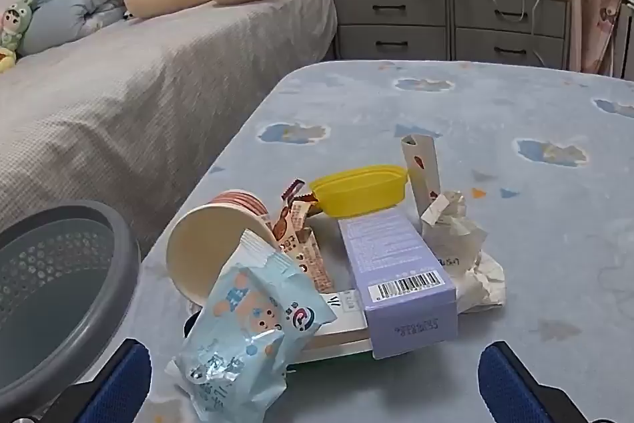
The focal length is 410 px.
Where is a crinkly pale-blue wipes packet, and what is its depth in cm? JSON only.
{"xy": [265, 307], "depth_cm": 20.9}
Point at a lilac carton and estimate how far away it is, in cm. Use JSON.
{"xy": [409, 295], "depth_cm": 18.2}
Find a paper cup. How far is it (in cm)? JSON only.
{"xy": [205, 235], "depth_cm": 24.2}
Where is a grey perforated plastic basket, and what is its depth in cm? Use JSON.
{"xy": [61, 271], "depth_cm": 43.6}
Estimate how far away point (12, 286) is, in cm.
39.8
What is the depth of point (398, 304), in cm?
17.9
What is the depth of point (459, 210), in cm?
23.1
